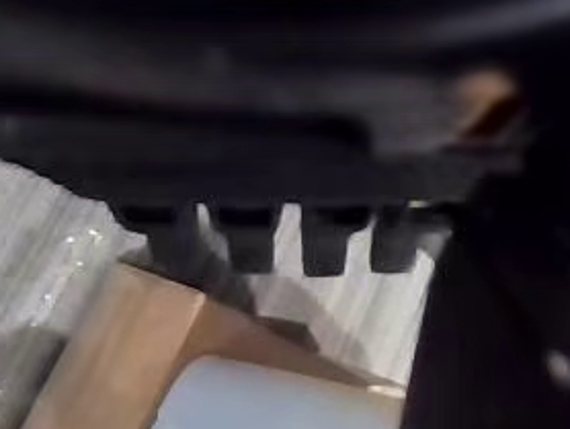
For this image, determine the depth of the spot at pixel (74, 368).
I'd say 0.684 metres.
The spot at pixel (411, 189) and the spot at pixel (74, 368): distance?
~0.682 metres
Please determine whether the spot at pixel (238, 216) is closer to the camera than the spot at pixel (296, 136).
no
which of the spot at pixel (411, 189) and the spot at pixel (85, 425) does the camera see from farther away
I'd go with the spot at pixel (85, 425).
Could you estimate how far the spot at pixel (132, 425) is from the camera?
Estimated at 0.578 metres.
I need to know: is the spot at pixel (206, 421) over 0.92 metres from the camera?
no
